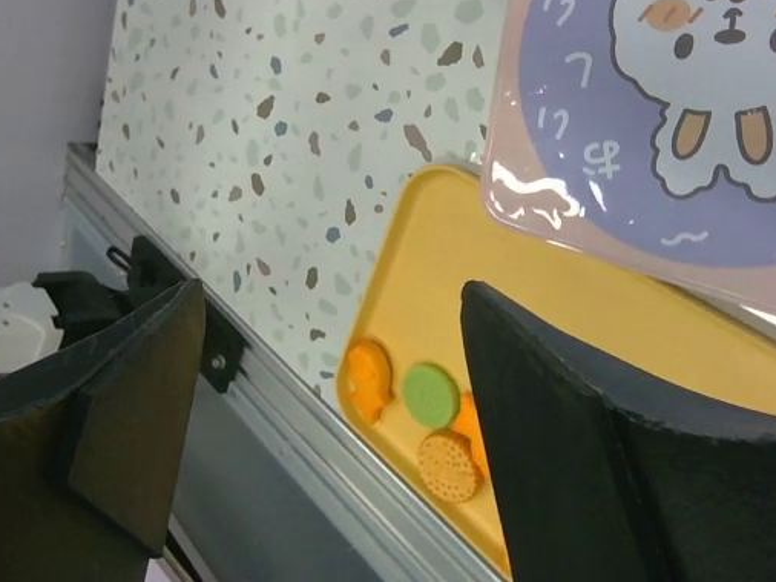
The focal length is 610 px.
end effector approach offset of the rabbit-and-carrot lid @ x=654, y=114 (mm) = 109
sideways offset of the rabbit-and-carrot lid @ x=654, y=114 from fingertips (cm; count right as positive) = 13.1
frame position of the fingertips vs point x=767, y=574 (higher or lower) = higher
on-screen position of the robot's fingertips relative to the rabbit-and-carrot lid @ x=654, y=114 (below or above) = below
